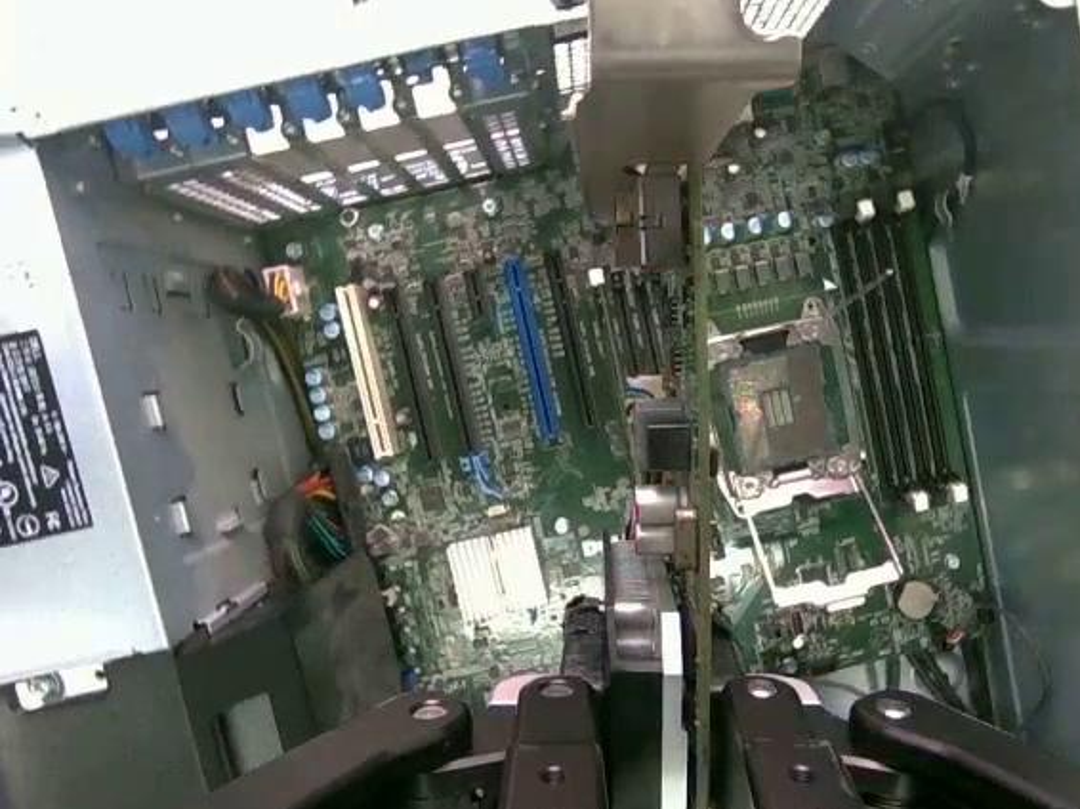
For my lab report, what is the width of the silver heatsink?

4.3 cm

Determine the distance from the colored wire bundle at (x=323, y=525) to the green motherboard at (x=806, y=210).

28.0 cm

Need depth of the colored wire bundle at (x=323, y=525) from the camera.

34.8 cm

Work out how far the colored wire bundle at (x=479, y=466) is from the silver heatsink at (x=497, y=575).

5.7 cm

